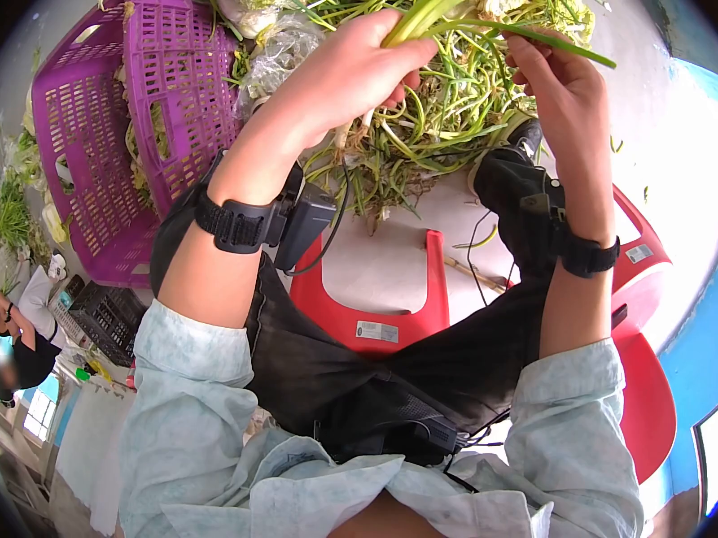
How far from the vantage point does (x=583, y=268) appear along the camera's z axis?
177mm

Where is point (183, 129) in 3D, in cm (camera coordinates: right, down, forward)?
(-33.3, -26.7, 39.8)

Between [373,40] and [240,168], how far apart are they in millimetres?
122

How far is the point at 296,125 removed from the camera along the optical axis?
143 mm

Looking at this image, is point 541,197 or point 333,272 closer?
point 541,197

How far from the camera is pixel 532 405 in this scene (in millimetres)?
235

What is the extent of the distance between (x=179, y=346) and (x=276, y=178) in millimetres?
148

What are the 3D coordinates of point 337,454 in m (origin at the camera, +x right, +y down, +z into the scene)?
(-0.029, 0.246, 0.306)

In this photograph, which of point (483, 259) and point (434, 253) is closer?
point (434, 253)

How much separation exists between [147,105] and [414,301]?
0.964 metres

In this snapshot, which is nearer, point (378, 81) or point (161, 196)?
point (378, 81)

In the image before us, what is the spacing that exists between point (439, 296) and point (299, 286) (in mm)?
319

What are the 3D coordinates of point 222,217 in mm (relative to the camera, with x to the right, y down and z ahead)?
(-86, -33, 158)

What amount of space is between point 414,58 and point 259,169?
5.14 inches

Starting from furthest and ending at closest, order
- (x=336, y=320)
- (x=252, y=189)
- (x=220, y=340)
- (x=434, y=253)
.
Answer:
(x=434, y=253), (x=336, y=320), (x=220, y=340), (x=252, y=189)

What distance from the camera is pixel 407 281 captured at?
942 mm

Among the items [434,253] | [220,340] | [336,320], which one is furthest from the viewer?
[434,253]

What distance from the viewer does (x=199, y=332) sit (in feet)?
0.609

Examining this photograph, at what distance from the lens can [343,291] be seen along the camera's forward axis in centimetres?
98.0

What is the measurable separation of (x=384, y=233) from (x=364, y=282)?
20.6 centimetres

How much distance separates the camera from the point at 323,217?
205 millimetres

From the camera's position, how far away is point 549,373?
22.2cm

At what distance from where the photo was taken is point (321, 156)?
69.3cm
